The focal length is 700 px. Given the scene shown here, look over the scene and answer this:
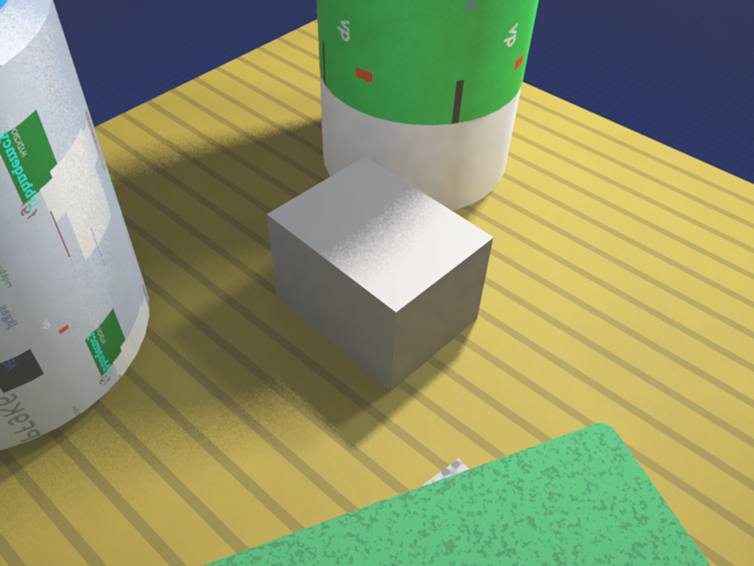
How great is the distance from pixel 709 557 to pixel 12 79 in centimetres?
19.6

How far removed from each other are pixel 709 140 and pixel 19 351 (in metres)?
1.626

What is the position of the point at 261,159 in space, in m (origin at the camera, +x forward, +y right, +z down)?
(0.287, -0.047, -0.051)

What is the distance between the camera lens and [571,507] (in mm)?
156

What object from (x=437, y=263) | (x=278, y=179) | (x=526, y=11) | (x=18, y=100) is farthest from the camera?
(x=278, y=179)

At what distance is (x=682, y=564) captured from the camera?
14.8 cm

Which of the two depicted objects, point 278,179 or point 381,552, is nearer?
point 381,552

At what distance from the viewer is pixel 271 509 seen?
0.607 ft

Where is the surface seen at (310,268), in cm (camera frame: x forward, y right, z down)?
(20.7, -2.0, -0.4)

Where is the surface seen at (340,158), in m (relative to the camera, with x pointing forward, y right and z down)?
(0.265, -0.014, -0.047)

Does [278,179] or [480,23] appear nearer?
[480,23]

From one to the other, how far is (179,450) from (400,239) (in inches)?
3.40

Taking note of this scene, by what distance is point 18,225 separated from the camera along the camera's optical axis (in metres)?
0.151

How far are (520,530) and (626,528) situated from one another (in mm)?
23

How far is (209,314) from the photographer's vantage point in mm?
230

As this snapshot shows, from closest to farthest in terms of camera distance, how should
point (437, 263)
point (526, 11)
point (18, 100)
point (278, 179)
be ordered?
point (18, 100), point (437, 263), point (526, 11), point (278, 179)

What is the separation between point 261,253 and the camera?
250 mm

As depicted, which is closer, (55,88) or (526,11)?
(55,88)

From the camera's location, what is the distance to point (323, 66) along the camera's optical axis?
0.815ft

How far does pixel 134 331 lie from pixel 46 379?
3.2 cm

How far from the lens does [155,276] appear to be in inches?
9.50

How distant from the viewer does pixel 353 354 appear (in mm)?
217

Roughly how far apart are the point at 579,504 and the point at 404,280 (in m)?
0.072
